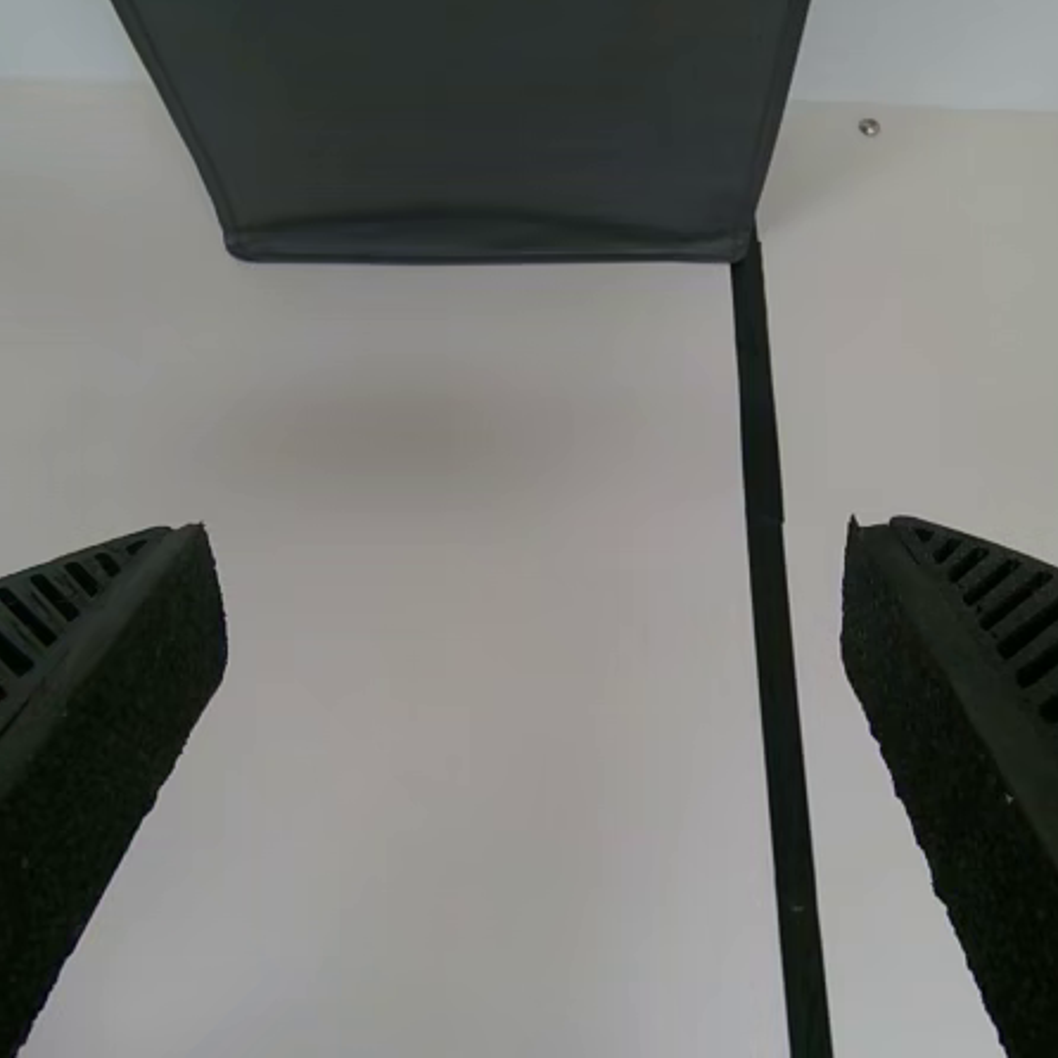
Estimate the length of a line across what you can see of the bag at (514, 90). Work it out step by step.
Real span: about 28.9 cm
Endpoints: (160, 90), (786, 90)
Span in pixels = 786 - 160 = 626 px
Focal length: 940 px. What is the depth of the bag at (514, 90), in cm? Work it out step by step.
Distance = focal length * real span / span in pixels = 940 * 28.9 / 626 = 43.4 cm
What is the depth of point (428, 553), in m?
0.46
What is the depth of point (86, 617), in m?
0.09
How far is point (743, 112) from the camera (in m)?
0.44
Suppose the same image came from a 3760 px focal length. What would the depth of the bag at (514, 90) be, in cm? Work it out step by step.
Distance = focal length * real span / span in pixels = 3760 * 28.9 / 626 = 173.6 cm
